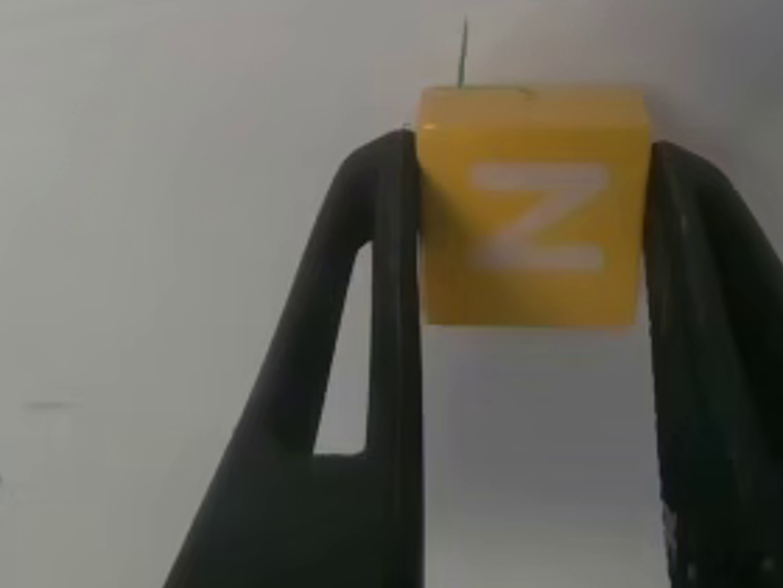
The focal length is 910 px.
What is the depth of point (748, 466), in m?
0.077
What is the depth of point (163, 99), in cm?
13.8
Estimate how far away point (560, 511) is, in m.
0.172
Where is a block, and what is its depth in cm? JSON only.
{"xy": [535, 149], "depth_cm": 11.7}
